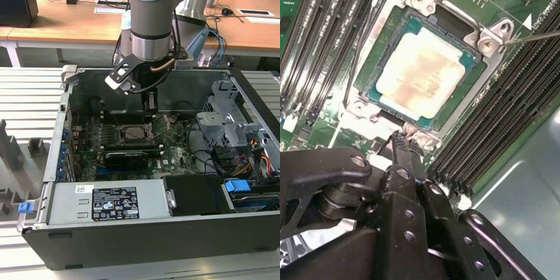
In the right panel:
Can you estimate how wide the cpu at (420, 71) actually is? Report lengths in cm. 4.3 centimeters.
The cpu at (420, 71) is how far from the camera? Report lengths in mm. 175 millimeters.
